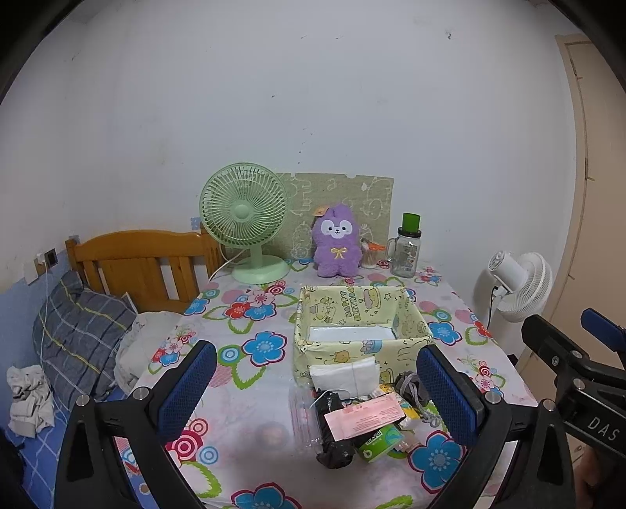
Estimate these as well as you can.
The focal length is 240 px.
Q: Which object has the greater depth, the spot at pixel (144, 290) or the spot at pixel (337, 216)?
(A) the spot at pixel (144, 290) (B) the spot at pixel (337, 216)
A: A
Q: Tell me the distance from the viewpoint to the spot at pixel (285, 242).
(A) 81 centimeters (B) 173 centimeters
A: A
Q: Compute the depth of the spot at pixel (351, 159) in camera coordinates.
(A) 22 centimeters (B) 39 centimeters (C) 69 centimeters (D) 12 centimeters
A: C
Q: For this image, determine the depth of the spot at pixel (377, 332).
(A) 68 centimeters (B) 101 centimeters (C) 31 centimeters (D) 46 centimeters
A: D
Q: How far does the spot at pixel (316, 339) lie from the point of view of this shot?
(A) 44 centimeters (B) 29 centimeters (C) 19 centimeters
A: A
